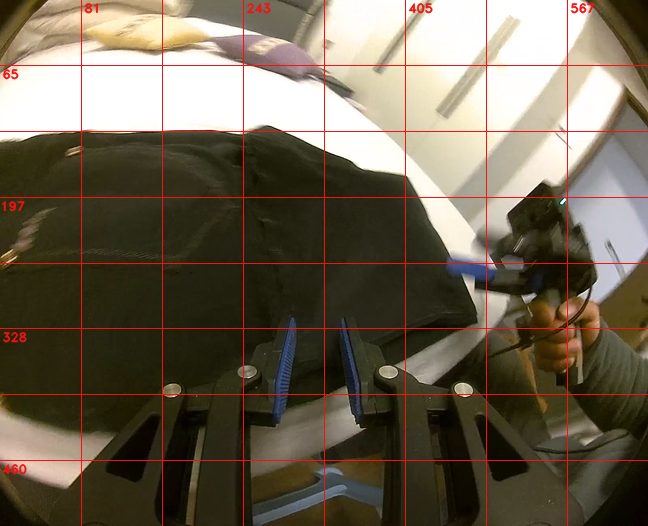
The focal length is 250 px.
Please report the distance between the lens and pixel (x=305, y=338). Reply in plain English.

The camera is separated from pixel (x=305, y=338) by 14.3 centimeters.

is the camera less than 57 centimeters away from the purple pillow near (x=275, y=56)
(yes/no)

No

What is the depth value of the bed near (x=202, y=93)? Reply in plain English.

The range from the camera to the bed near (x=202, y=93) is 34.0 centimeters.

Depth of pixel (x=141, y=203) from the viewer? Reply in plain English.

Pixel (x=141, y=203) appears at a camera distance of 14.1 centimeters.

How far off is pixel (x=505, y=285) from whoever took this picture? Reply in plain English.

Pixel (x=505, y=285) sits 22.1 centimeters from the camera.

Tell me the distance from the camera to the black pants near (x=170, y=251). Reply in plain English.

Measured from the camera, the black pants near (x=170, y=251) are 13.4 centimeters away.

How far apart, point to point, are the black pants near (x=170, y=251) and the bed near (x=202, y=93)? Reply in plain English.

A string stretched from the black pants near (x=170, y=251) to the bed near (x=202, y=93) would measure 39.0 centimeters.

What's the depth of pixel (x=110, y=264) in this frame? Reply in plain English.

The range from the camera to pixel (x=110, y=264) is 11.0 centimeters.

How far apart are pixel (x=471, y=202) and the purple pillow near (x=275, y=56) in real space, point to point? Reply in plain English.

The straight-line distance between pixel (x=471, y=202) and the purple pillow near (x=275, y=56) is 146.3 centimeters.

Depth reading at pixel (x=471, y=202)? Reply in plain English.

Seen from the camera, pixel (x=471, y=202) lies at a depth of 145.4 centimeters.

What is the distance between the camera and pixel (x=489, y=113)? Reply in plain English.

The range from the camera to pixel (x=489, y=113) is 113.0 centimeters.

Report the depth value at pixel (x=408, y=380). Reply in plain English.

As far as I can tell, pixel (x=408, y=380) is 7.5 centimeters from the camera.

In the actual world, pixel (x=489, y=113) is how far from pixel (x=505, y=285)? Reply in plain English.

As the crow flies, pixel (x=489, y=113) to pixel (x=505, y=285) is 163.5 centimeters.

